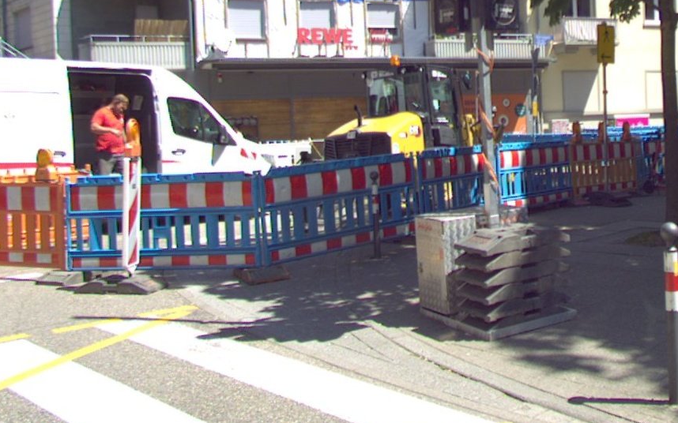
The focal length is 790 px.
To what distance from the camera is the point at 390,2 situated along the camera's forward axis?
27571mm

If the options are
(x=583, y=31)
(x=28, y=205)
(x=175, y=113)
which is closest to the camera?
(x=28, y=205)

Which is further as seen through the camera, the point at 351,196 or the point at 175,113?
the point at 175,113

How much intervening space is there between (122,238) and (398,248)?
5080 mm

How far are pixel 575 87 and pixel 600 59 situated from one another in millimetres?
1594

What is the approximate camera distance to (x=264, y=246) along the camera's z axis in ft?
35.9

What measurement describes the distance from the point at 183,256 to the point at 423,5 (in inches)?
780

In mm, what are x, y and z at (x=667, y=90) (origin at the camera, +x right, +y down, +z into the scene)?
(13440, -4751, 30579)

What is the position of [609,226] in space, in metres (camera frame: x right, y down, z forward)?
(3.57, 0.20, 10.09)

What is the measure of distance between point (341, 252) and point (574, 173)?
5.39m

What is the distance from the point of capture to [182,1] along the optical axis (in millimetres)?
26996

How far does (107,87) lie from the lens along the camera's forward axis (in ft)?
44.8

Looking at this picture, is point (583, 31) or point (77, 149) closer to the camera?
point (77, 149)

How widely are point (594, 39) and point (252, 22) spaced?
12.7 meters

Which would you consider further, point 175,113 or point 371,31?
point 371,31

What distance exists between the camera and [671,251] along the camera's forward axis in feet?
25.4

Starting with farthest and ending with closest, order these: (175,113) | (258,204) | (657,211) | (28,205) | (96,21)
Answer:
(96,21)
(175,113)
(657,211)
(28,205)
(258,204)

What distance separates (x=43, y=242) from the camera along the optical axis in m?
10.5

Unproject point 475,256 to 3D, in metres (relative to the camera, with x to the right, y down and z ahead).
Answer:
(1.46, 0.48, 8.38)

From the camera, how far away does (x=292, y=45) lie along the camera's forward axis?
26.9 metres

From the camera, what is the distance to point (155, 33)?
85.3 feet

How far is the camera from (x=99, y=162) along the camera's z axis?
39.6 ft

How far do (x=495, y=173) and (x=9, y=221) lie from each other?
240 inches
